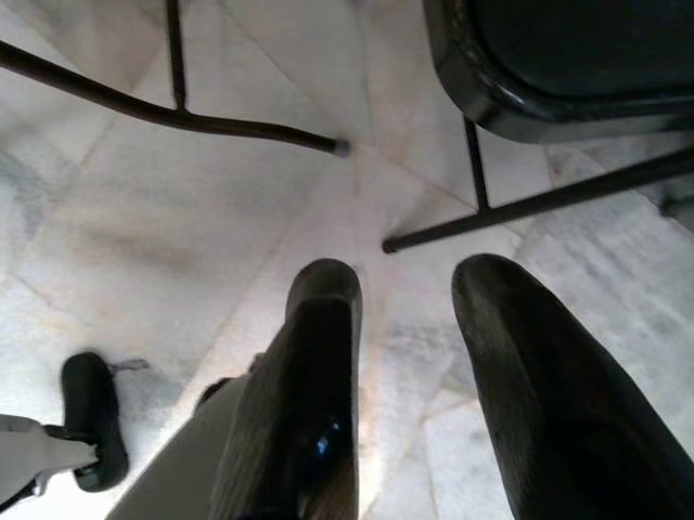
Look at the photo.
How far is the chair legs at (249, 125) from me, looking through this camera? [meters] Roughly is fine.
approx. 0.54 m

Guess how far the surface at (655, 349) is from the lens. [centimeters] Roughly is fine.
approx. 66 cm

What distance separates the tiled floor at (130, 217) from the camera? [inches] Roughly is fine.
approx. 25 in

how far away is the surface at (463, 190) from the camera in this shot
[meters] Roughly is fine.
approx. 0.65 m

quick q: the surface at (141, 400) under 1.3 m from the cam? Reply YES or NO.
YES

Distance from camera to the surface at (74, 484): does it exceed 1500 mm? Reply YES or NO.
NO

